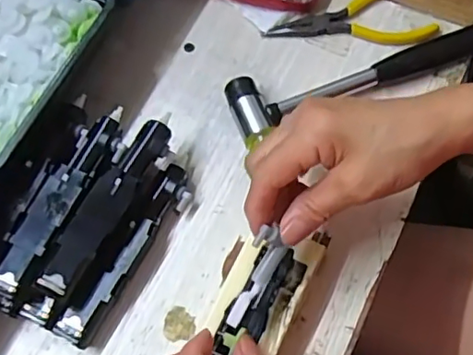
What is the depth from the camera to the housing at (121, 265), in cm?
34.6
